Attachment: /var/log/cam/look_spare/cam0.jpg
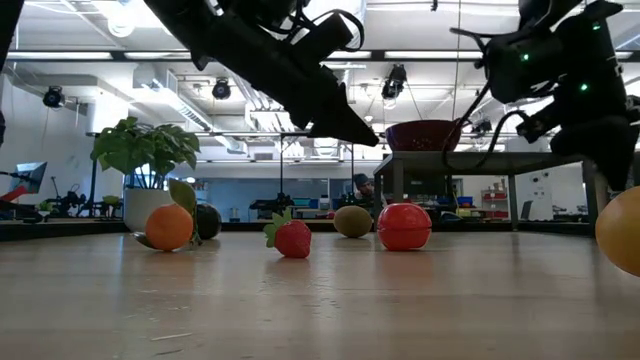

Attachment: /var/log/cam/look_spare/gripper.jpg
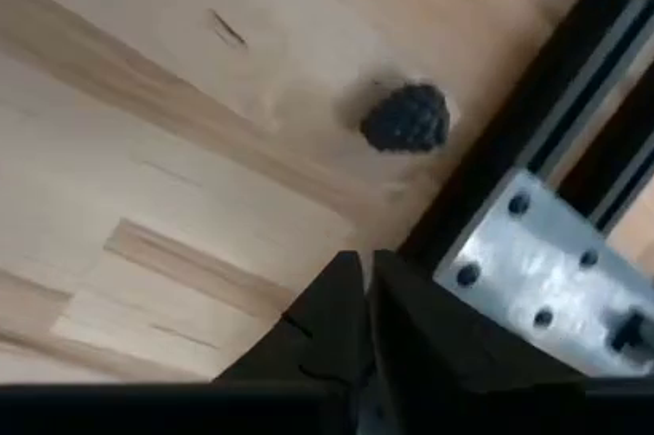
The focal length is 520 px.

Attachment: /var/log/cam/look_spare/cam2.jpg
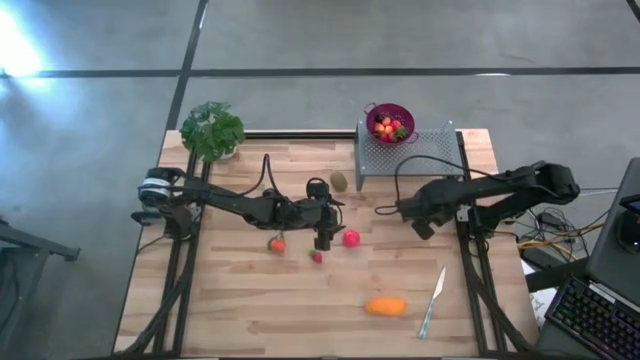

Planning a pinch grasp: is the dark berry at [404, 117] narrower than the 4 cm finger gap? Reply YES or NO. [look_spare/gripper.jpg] YES
